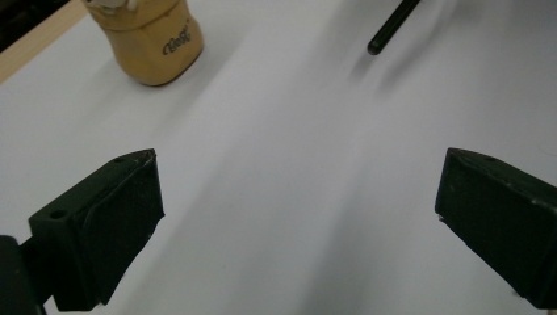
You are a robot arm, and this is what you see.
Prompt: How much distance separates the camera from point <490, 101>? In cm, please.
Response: Looks like 21.4 cm.

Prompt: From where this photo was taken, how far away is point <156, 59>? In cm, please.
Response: Roughly 24.5 cm from the viewpoint.

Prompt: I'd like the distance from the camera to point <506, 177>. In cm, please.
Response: 7.2 cm, roughly.

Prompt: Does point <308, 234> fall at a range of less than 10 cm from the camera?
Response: No.

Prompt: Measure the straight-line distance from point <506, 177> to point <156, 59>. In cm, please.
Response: Straight line: 25.4 cm.

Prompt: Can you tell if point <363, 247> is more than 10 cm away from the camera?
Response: Yes.

